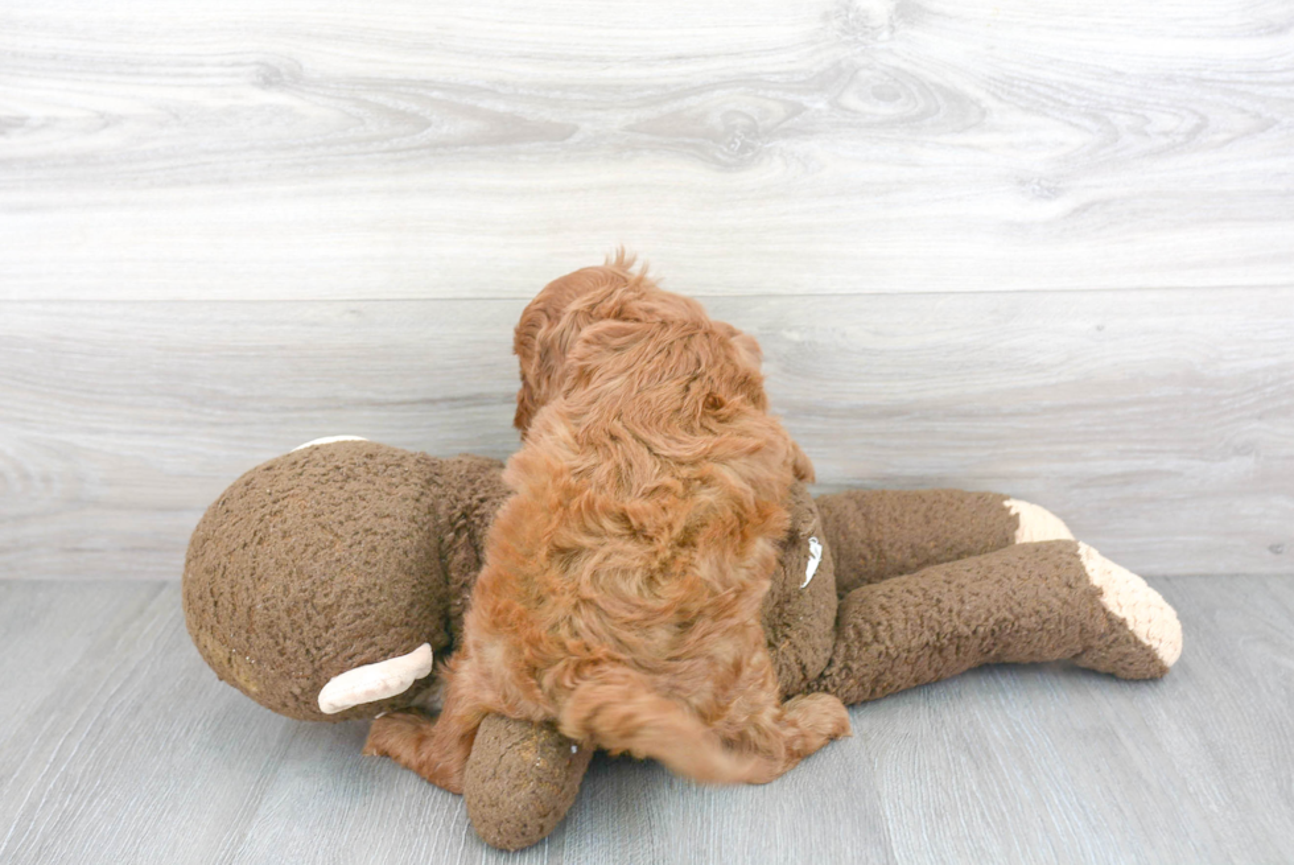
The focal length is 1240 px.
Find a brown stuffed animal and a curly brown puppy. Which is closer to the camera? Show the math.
Brown stuffed animal: at (833, 606), depth ≈ 81.1 cm
Curly brown puppy: at (631, 550), depth ≈ 65.7 cm
Compare the depths: 65.7 < 81.1
Answer: curly brown puppy
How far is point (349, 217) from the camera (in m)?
0.87
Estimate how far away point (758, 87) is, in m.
0.85
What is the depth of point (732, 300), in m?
0.89
